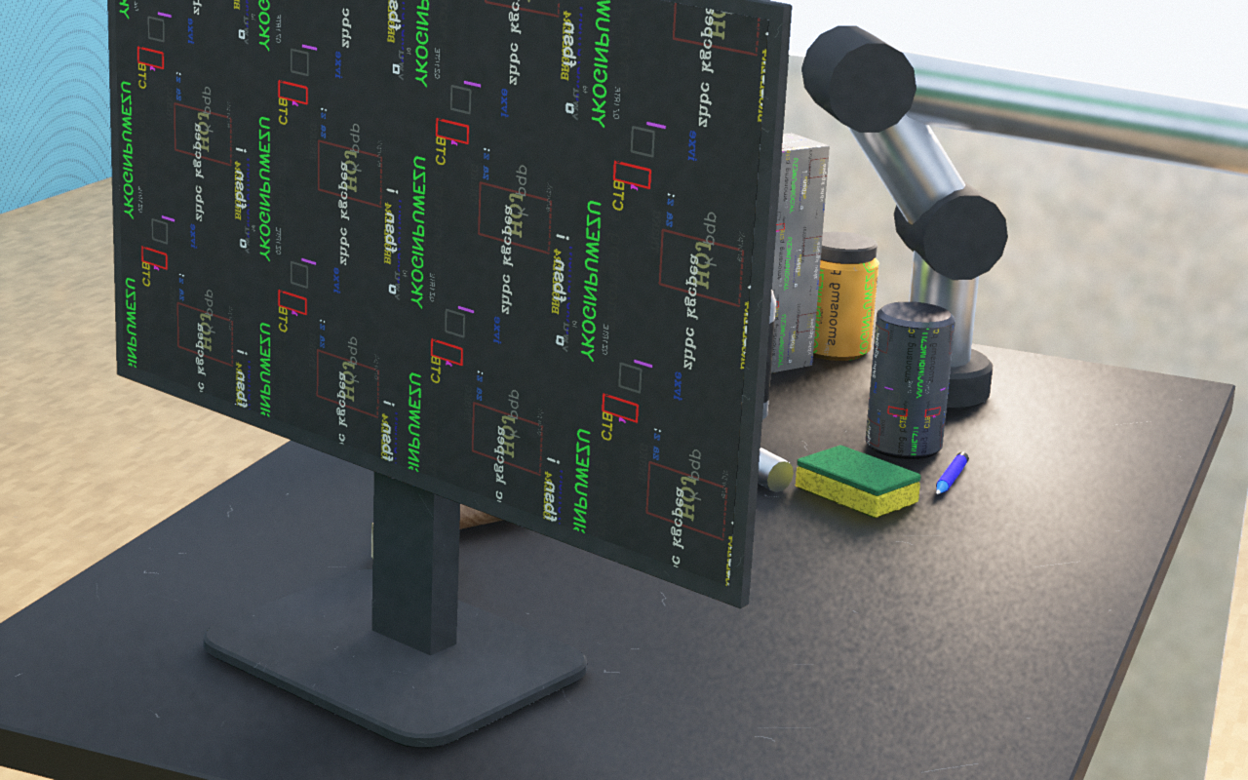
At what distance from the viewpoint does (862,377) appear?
2.127m

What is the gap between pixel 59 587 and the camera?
1.599 meters

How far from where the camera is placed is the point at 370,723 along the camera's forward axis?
55.73 inches

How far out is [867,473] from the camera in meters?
1.821

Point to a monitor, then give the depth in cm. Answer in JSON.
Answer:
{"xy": [459, 298], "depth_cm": 139.6}

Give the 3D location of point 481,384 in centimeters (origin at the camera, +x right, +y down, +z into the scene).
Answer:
(-8.8, -0.3, 140.1)

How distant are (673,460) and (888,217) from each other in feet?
4.023

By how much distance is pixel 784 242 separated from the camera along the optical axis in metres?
2.086

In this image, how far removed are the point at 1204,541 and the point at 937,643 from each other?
3.200 ft

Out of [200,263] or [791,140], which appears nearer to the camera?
[200,263]

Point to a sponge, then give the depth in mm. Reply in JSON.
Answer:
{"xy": [858, 481], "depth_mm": 1803}

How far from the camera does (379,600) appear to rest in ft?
4.997

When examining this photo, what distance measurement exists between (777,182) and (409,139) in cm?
27.3

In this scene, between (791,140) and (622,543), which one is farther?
(791,140)

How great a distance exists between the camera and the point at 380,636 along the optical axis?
152.7 cm

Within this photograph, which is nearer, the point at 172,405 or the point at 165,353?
the point at 165,353

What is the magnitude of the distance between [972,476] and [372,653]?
0.612 metres

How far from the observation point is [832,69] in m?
1.933

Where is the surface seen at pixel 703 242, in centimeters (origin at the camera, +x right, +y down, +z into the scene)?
(4.4, -8.2, 126.4)
